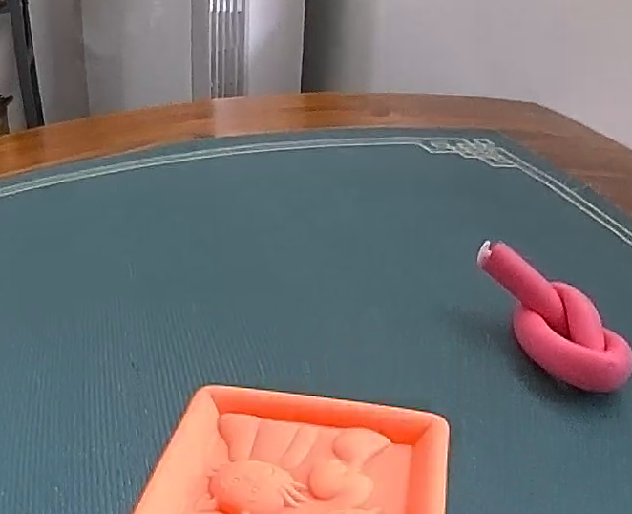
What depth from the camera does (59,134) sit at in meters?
0.553

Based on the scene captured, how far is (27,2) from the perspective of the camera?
138.0 cm

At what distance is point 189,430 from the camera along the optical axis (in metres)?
0.107

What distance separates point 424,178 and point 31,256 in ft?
0.911

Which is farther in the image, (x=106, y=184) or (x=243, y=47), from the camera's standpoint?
(x=243, y=47)

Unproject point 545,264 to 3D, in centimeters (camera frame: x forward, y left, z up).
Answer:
(33.1, -13.4, 0.2)

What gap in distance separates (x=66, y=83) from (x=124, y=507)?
1567 mm

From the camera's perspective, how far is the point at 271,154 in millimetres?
467

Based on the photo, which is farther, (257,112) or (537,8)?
(537,8)

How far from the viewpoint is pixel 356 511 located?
0.091 metres

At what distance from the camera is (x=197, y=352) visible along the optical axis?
0.237 metres

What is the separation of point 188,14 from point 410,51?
0.451 m

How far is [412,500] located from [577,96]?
0.793 meters

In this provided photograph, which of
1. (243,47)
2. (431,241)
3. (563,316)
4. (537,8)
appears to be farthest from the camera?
(243,47)

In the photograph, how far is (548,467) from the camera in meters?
0.189

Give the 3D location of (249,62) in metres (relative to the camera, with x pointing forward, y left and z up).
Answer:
(1.270, 0.136, 0.445)

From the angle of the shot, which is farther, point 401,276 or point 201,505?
point 401,276

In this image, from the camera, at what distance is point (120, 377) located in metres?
0.220

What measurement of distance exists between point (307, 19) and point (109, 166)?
129.0 centimetres

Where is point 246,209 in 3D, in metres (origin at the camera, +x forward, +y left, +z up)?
(0.365, 0.042, 0.030)

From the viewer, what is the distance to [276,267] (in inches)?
11.87

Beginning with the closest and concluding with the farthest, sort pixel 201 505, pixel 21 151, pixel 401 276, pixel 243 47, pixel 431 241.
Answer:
pixel 201 505 → pixel 401 276 → pixel 431 241 → pixel 21 151 → pixel 243 47

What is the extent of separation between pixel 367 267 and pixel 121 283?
4.92 inches
